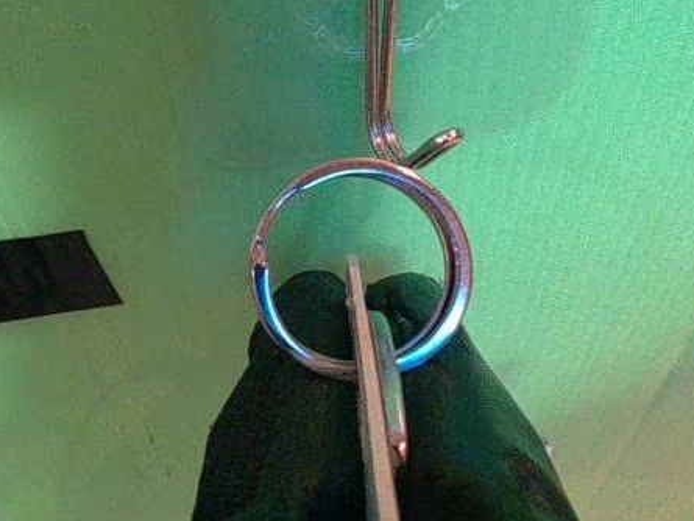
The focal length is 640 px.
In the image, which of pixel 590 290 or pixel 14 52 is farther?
pixel 590 290

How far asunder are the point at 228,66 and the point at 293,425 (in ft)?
0.15

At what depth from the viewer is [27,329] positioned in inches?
4.09

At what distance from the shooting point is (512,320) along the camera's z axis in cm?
11.8

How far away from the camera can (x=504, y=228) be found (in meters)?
0.10

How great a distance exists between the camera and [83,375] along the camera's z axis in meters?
0.11

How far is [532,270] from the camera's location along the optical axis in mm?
110

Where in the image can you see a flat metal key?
[379, 498]

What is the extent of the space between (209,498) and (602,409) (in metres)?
0.11

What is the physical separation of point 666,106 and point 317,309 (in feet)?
0.18

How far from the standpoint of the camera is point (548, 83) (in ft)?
0.28

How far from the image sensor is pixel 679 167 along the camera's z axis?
9.8 centimetres

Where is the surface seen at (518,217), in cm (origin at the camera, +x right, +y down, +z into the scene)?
(2.6, -0.7, 10.1)

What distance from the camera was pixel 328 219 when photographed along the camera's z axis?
98 millimetres

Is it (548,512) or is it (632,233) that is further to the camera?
(632,233)

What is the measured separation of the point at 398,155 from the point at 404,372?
1.21 inches

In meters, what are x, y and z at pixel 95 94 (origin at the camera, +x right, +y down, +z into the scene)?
(-0.032, -0.021, 0.079)

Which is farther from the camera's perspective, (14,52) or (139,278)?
(139,278)

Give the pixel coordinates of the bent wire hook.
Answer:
(387, 61)
